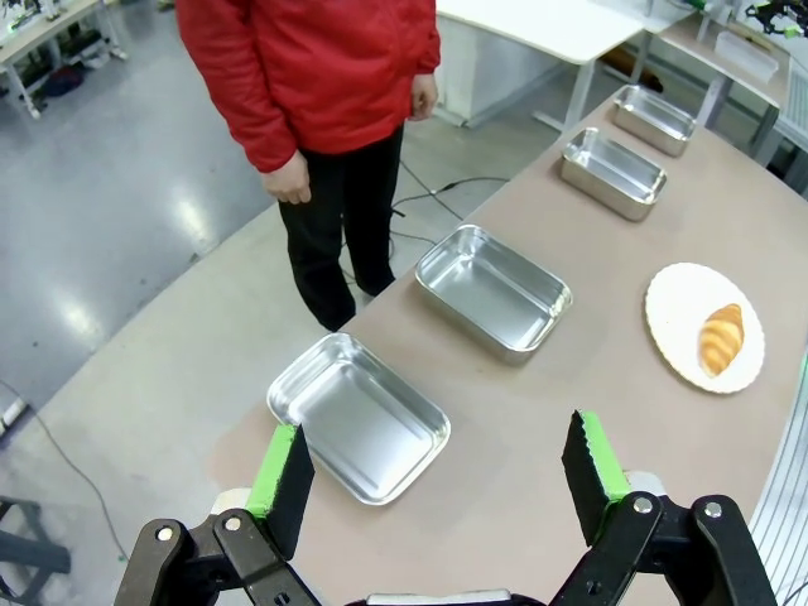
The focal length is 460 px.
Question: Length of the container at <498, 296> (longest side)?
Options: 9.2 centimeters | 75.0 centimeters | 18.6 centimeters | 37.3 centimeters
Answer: 18.6 centimeters

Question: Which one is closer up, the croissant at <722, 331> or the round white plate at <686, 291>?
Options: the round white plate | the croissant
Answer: the croissant

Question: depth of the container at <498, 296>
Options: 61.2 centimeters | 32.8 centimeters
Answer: 61.2 centimeters

